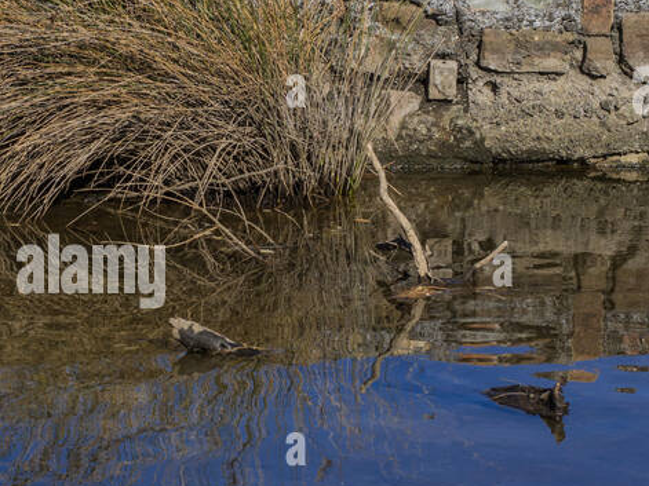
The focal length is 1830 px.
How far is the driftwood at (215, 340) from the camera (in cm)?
536.7
